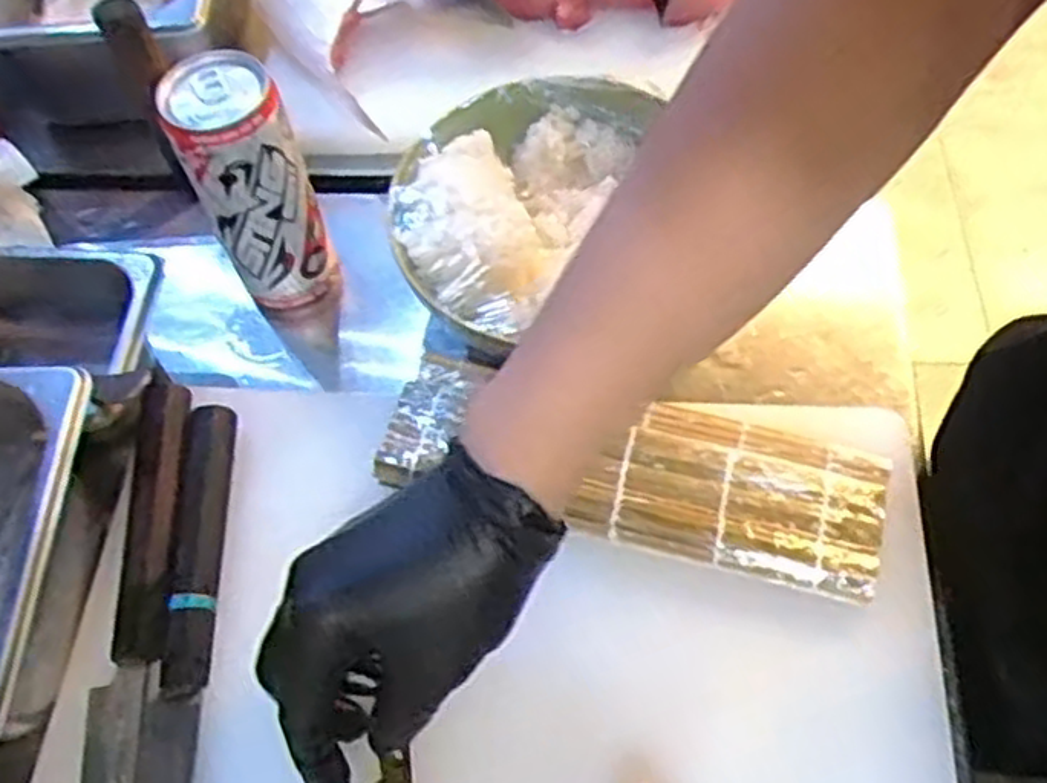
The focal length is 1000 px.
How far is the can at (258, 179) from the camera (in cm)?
52.5
